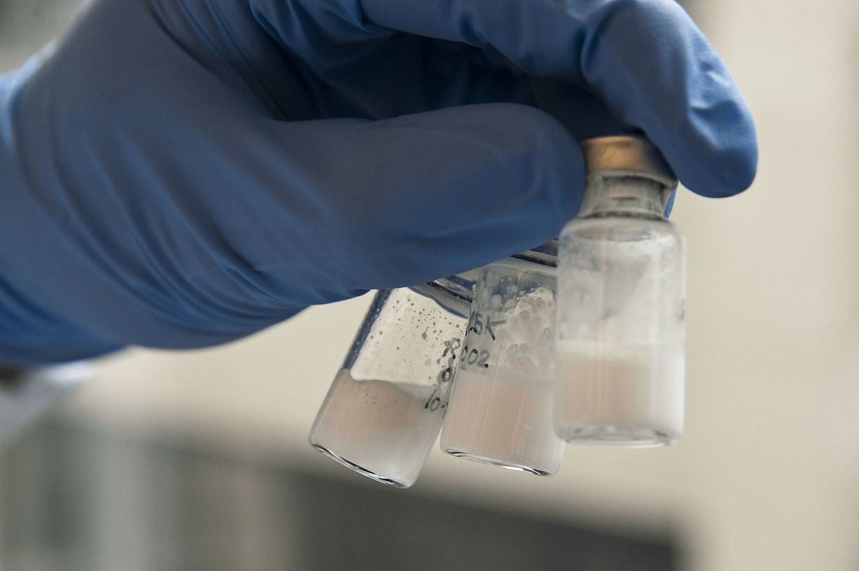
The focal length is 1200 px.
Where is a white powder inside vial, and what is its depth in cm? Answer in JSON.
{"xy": [618, 389], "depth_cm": 14.9}
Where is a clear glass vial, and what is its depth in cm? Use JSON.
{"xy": [621, 303], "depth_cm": 15.4}
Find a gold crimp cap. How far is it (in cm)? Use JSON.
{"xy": [627, 158], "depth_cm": 15.8}
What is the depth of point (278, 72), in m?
0.20
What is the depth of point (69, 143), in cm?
20.1
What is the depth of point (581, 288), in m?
0.16
